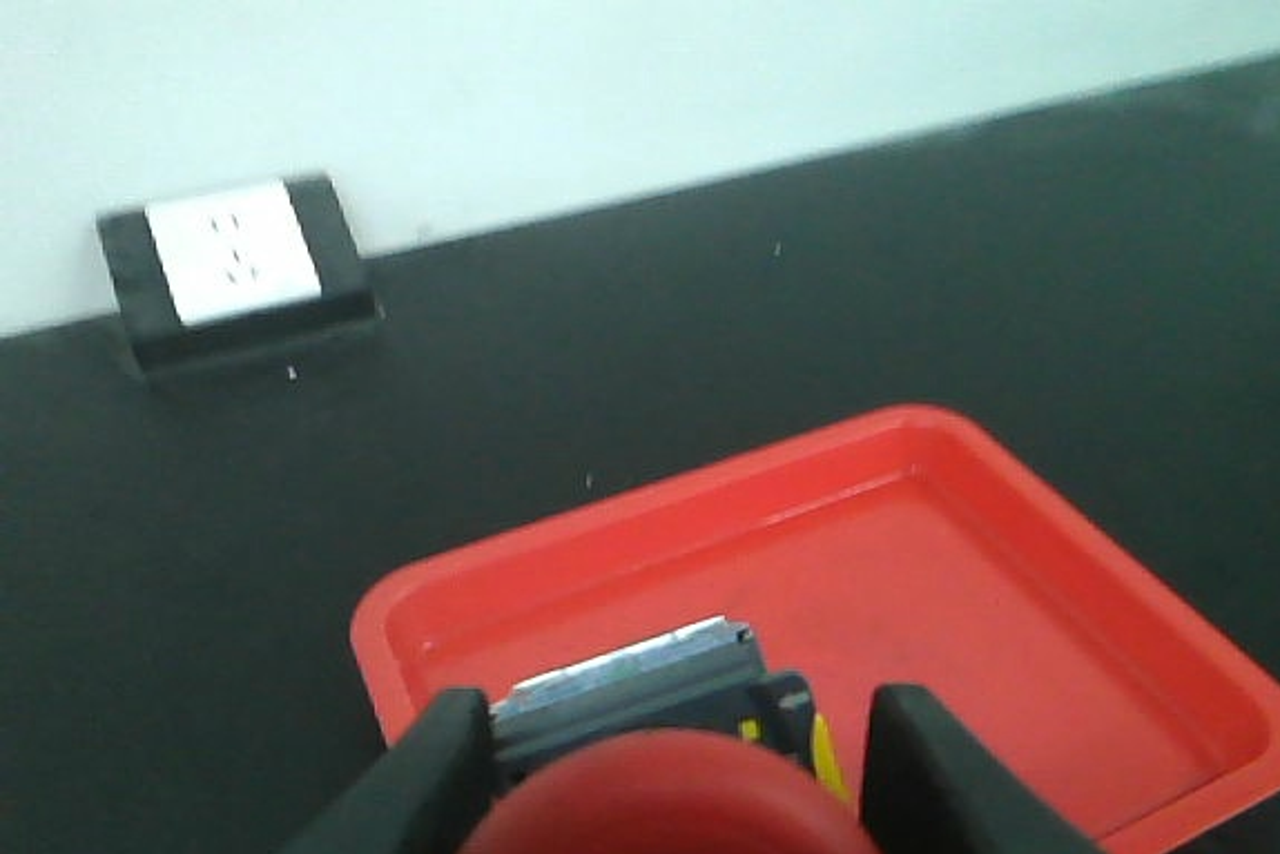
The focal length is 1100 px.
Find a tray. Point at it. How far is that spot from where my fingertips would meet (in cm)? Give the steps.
Where the fingertips would meet: at (694, 760), depth ≈ 12.0 cm
Tray: at (884, 547), depth ≈ 55.9 cm
Forward = object depth - fingertip depth = 55.9 - 12.0 = 43.9 cm
Right of the fingertips ≈ 9.7 cm
Down from the fingertips ≈ 0.2 cm
Straight-line distance = √(forward² + right² + down²) = √(43.9² + 9.7² + 0.2²) = 45.0 cm
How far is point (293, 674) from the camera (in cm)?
50.1
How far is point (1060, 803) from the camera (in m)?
0.445
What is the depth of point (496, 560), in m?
0.511
